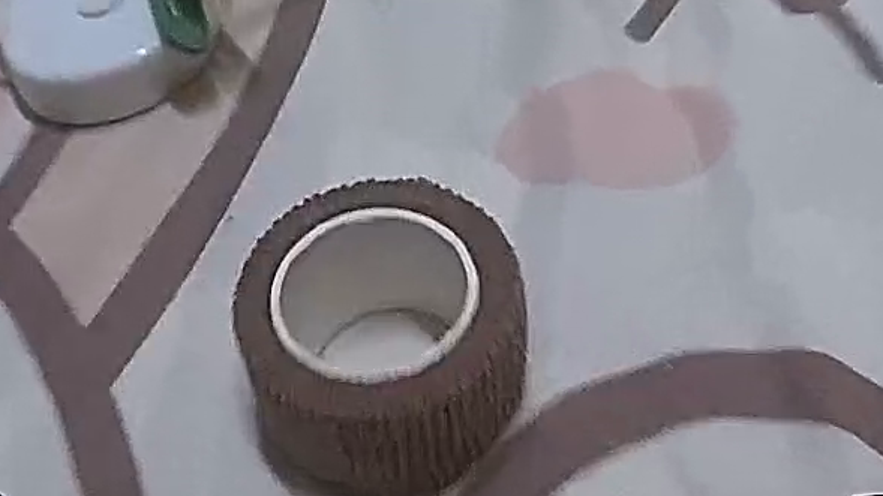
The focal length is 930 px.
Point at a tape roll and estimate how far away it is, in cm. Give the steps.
Position in the image: (384, 318)
Edge pixels: (348, 186), (425, 494)
Apparent size = √((425 - 348)² + (494 - 186)²) = 317 px
Actual size ≈ 4.7 cm
Distance from the camera = focal length · actual size / apparent size = 930 · 4.7 / 317 = 13.8 cm
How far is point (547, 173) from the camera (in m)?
0.168
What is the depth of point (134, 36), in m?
0.191
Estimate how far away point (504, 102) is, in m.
0.181
